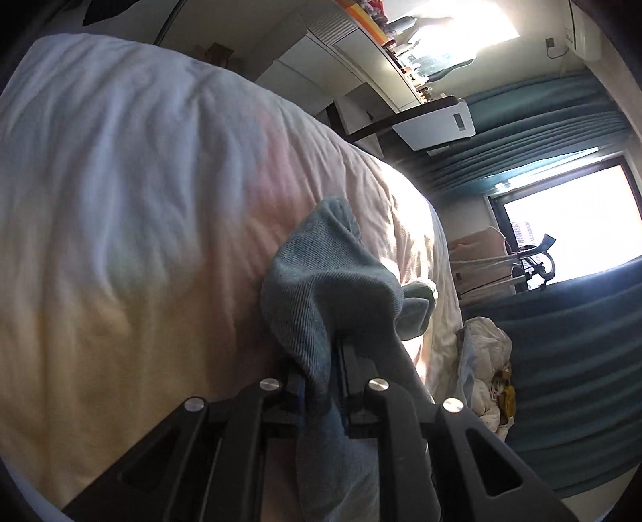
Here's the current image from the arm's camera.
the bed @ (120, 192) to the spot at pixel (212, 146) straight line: 7.4 centimeters.
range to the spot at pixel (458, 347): 42.1 centimeters.
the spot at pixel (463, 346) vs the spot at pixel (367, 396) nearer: The spot at pixel (367, 396).
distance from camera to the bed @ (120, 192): 9.2 centimeters.
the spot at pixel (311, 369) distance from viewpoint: 9.7 centimeters.
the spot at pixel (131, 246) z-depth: 9.5 centimeters.
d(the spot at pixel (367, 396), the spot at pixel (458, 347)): 44.6 centimeters.
